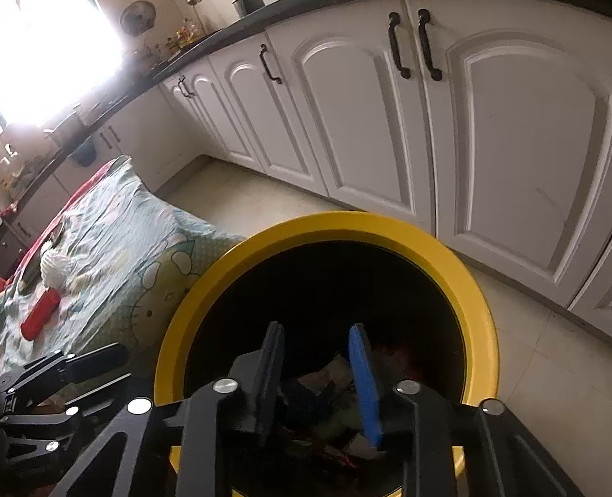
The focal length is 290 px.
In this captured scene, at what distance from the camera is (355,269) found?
27.5cm

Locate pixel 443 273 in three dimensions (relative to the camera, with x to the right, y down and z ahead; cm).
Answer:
(10.0, 1.7, 19.1)

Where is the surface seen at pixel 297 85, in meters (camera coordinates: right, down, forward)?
(-0.025, -0.418, 0.647)

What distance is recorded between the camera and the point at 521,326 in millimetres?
530

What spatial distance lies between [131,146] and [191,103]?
0.51 m

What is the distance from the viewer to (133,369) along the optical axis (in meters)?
0.23

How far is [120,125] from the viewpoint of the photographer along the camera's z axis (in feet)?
4.33

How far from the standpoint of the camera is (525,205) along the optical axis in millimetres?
403

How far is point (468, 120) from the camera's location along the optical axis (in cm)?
39.1

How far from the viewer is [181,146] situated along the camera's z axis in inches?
64.31

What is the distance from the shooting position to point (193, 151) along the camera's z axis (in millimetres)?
1707

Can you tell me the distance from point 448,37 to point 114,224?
563mm

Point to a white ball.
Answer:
(55,268)

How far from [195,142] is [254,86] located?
1059mm

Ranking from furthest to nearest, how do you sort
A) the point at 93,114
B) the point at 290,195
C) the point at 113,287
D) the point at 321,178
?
the point at 93,114 > the point at 290,195 > the point at 321,178 > the point at 113,287

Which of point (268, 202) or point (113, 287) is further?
point (268, 202)

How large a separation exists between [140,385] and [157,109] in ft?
5.63

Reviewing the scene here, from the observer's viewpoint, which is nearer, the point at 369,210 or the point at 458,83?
the point at 458,83
